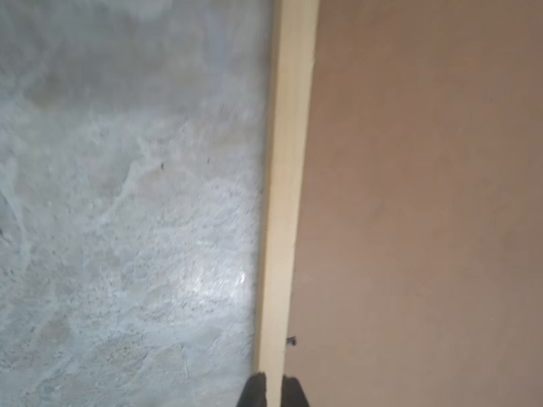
checking depth order, the surface at (x=477, y=195) or the surface at (x=145, y=6) nearer the camera?

the surface at (x=145, y=6)

checking depth order, the surface at (x=536, y=290) or the surface at (x=231, y=335) nearer the camera?

the surface at (x=231, y=335)

checking depth order, the surface at (x=328, y=168) or the surface at (x=241, y=21) nearer the camera?

the surface at (x=241, y=21)

Compute the depth of the surface at (x=355, y=233) in camera coordinates. Measure in cm.

~18.1 centimetres

